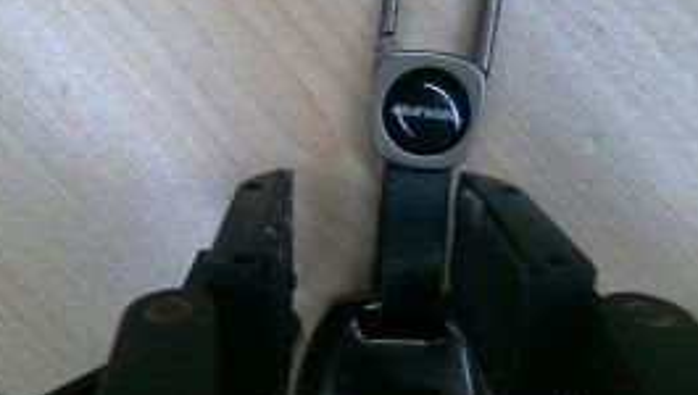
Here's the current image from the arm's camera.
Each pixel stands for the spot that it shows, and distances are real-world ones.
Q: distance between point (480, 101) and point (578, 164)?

3.0 centimeters.

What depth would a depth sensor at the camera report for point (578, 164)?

11.4 centimeters.

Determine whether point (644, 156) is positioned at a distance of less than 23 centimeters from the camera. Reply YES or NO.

YES.

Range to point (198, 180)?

11.4 centimeters.

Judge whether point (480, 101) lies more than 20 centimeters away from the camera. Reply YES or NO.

NO.

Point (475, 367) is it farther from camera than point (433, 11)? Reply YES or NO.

NO.

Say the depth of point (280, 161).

11.4 centimeters.

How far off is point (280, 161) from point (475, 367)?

5.3 centimeters.

